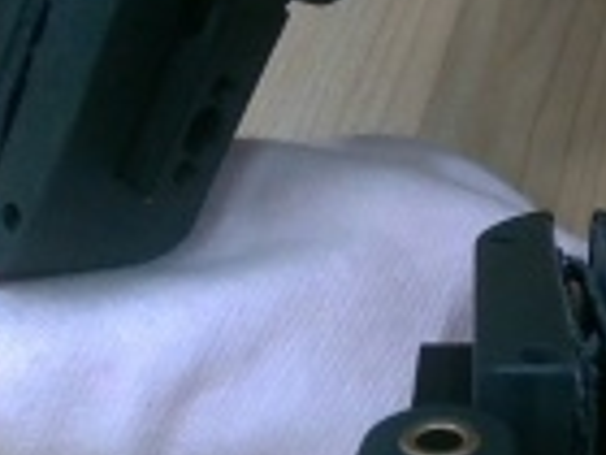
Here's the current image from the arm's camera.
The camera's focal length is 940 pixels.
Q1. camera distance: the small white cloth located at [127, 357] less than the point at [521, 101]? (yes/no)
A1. Yes

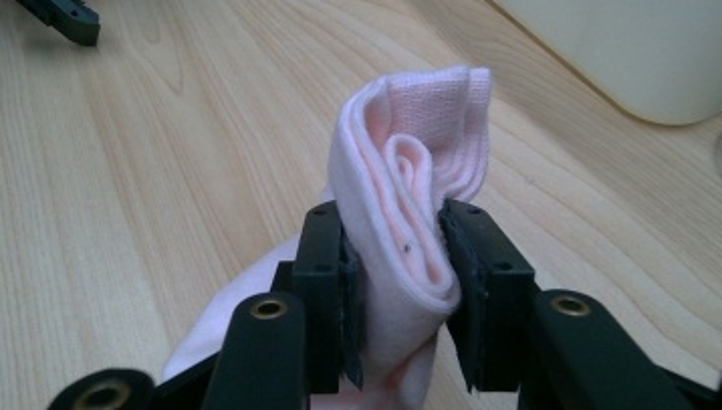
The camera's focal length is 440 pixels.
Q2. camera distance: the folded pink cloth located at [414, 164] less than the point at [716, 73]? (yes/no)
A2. Yes

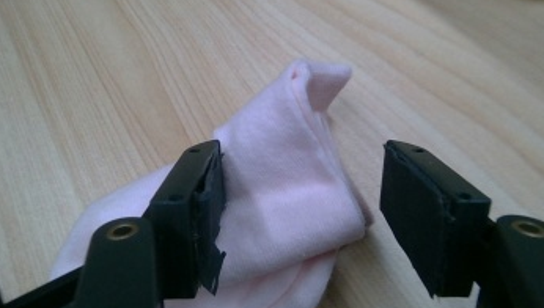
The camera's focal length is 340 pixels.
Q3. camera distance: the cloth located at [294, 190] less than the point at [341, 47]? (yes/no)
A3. Yes

